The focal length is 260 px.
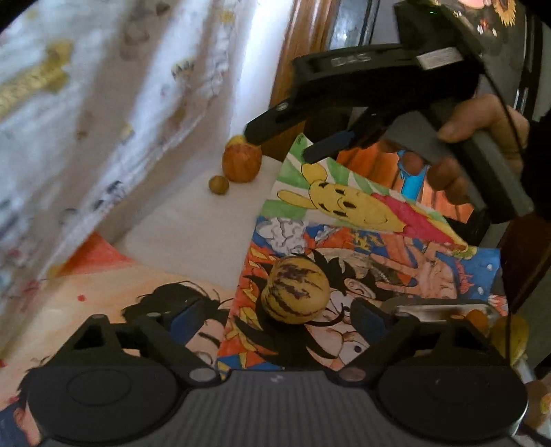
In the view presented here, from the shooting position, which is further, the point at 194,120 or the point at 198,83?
the point at 194,120

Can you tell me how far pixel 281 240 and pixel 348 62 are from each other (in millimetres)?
206

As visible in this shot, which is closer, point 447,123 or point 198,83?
point 447,123

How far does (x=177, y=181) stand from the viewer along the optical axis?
0.32 metres

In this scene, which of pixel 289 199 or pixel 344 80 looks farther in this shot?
pixel 289 199

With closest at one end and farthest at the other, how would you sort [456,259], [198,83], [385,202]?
[198,83]
[456,259]
[385,202]

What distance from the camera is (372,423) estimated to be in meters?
0.04

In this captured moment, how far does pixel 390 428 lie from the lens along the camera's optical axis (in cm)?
3.9

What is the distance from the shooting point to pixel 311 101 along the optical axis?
0.447 feet

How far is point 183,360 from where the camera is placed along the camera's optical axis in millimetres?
65

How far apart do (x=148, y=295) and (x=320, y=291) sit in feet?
0.45

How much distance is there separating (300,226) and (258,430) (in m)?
0.27

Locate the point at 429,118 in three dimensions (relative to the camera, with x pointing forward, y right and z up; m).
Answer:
(0.148, 0.112, 0.088)

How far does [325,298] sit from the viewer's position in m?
0.18

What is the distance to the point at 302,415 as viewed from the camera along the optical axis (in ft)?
0.15

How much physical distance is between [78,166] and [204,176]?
0.25m

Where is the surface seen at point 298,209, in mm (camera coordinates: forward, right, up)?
(362, 30, 41)

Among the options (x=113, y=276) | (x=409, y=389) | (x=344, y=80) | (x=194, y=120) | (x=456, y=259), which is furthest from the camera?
(x=456, y=259)

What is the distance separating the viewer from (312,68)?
0.11 meters

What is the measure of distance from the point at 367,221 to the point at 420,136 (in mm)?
230

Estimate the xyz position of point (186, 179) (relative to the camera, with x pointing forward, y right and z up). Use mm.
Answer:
(344, -130, 85)

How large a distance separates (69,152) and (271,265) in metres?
0.20

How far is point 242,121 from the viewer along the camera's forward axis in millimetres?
461
